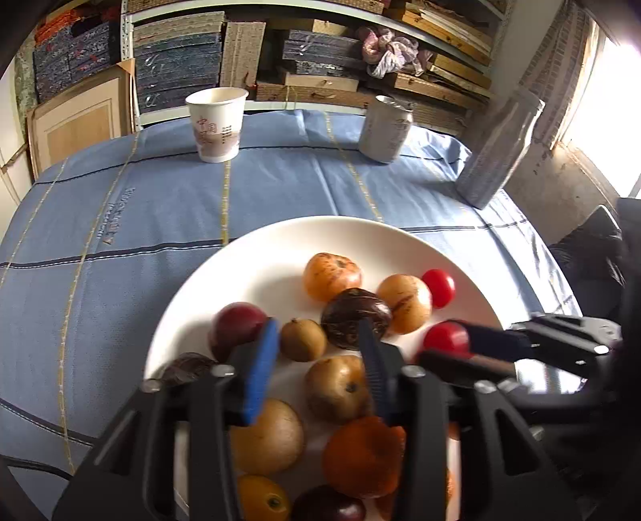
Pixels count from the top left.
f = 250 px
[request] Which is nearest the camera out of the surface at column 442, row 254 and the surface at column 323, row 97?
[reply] the surface at column 442, row 254
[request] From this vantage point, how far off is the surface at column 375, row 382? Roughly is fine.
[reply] 82 millimeters
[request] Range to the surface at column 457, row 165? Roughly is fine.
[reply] 390 millimeters
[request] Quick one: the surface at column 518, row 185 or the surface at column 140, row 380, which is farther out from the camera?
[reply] the surface at column 518, row 185
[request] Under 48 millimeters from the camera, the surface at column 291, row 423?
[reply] nope
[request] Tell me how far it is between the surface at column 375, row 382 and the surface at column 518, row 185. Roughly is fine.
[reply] 1604 millimeters
